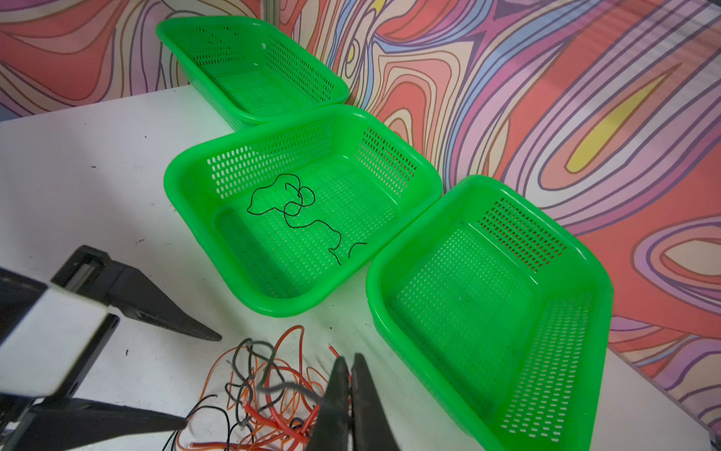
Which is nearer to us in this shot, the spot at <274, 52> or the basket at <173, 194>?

the basket at <173, 194>

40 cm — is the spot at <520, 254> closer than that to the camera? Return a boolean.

false

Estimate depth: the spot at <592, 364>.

29.9 cm

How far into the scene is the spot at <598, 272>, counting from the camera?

39.8 cm

